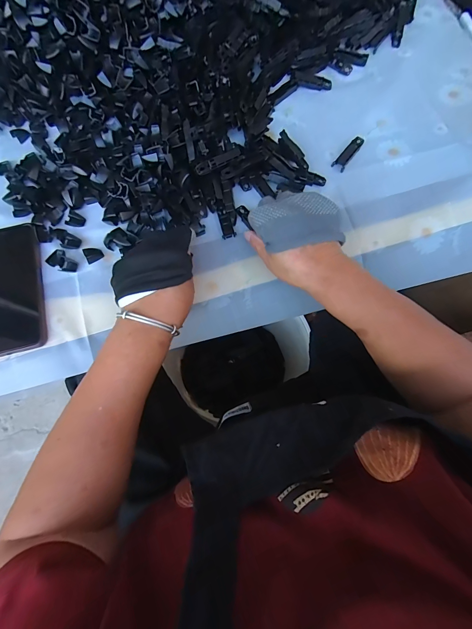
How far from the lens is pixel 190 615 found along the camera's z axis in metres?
0.153

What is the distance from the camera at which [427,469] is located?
0.201m

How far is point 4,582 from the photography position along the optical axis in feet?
0.644

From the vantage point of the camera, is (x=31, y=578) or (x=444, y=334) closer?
(x=31, y=578)

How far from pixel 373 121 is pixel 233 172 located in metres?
0.229

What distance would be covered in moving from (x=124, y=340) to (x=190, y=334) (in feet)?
0.350

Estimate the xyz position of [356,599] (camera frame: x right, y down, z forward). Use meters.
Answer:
(0.062, 0.147, 0.156)

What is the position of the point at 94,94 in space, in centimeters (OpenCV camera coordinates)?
(-20.2, -31.5, 43.3)

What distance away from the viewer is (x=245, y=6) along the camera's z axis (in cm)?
45.9

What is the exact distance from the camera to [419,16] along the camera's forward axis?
0.496m

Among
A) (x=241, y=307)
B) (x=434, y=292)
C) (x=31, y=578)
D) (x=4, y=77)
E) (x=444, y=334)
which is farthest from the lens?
(x=434, y=292)

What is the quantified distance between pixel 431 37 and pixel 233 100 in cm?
35.7

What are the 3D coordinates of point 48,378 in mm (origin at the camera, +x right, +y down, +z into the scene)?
(-221, 76, 356)

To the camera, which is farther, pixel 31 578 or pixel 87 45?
pixel 87 45

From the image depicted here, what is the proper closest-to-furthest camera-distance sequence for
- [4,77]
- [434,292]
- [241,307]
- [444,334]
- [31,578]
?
1. [31,578]
2. [444,334]
3. [241,307]
4. [4,77]
5. [434,292]

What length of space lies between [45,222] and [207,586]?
0.426 meters

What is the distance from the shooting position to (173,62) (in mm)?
440

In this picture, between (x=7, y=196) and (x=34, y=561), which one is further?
(x=7, y=196)

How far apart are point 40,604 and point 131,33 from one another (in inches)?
24.21

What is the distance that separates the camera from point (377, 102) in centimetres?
45.2

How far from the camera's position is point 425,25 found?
49.1 centimetres

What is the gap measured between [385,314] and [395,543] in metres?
0.201

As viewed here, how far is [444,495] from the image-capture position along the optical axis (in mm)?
184
